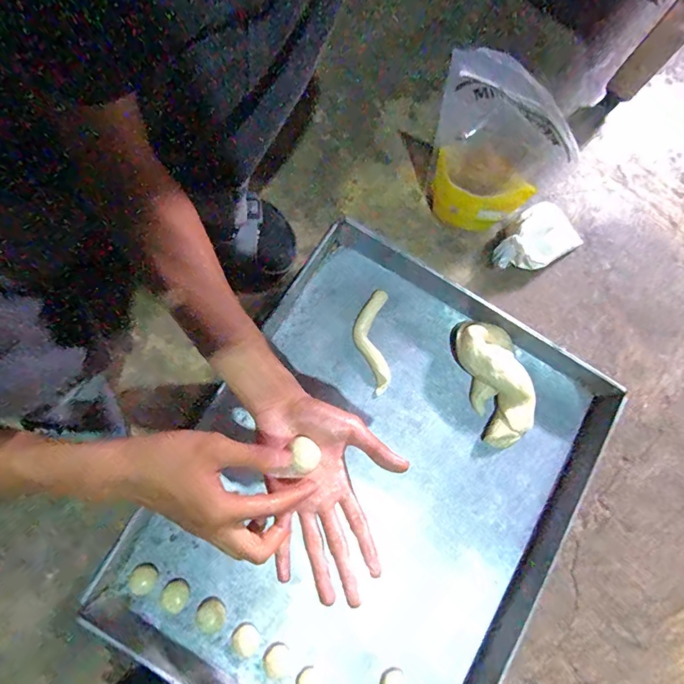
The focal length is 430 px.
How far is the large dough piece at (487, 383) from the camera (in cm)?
52.1
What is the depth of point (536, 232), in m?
0.517
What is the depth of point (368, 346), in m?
0.528
